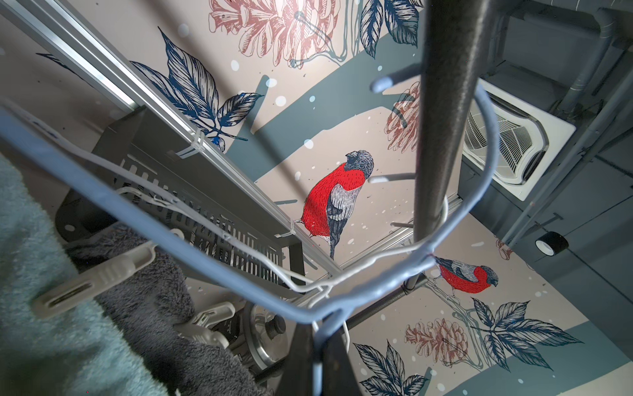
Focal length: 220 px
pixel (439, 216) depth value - 137 mm.
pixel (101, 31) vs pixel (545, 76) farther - Pixel (545, 76).
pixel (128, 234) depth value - 172 mm.
